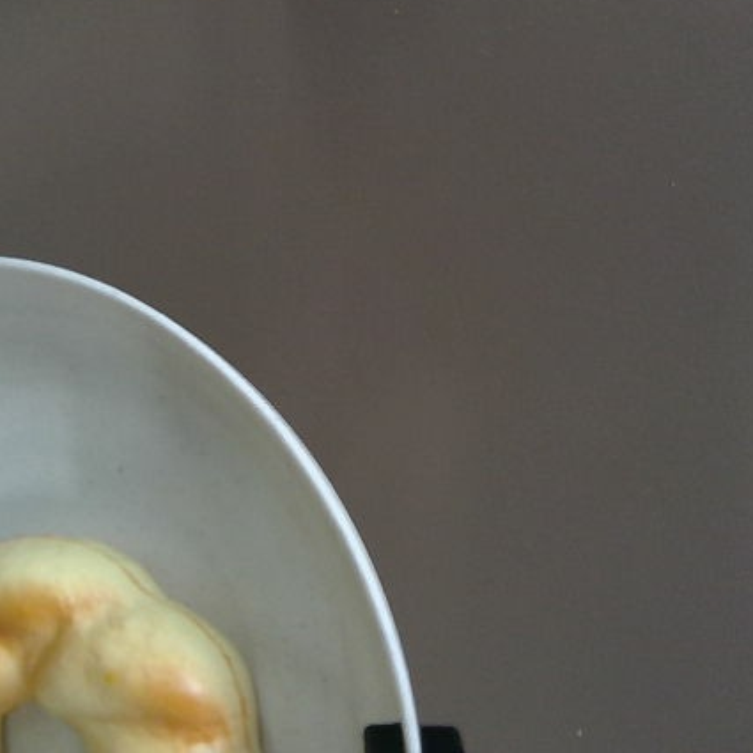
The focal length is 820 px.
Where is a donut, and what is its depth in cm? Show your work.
Location: (52, 621)
Endpoints: (51, 537), (51, 713)
Size in the image = 713 - 537 = 176 px
Real size ≈ 3.6 cm
Depth = focal length · real size / size in the image = 820 · 3.6 / 176 = 16.8 cm
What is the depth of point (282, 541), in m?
0.181
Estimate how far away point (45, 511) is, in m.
0.195
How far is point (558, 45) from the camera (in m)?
0.297
